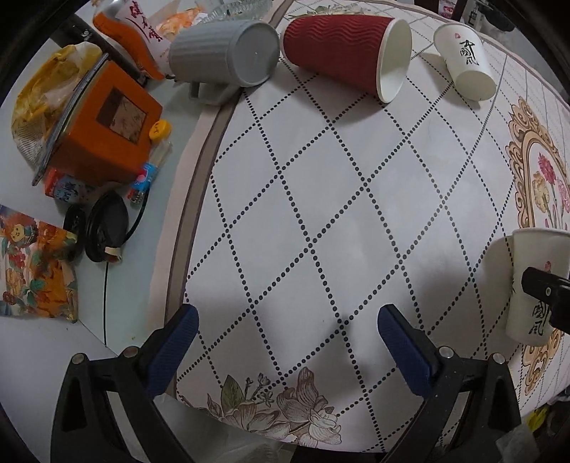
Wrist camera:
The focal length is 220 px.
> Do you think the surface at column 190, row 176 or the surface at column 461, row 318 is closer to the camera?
the surface at column 461, row 318
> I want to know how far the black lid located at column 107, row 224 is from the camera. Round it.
8 inches
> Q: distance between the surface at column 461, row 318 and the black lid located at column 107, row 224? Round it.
15 inches
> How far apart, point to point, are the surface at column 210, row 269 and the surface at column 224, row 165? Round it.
4 inches
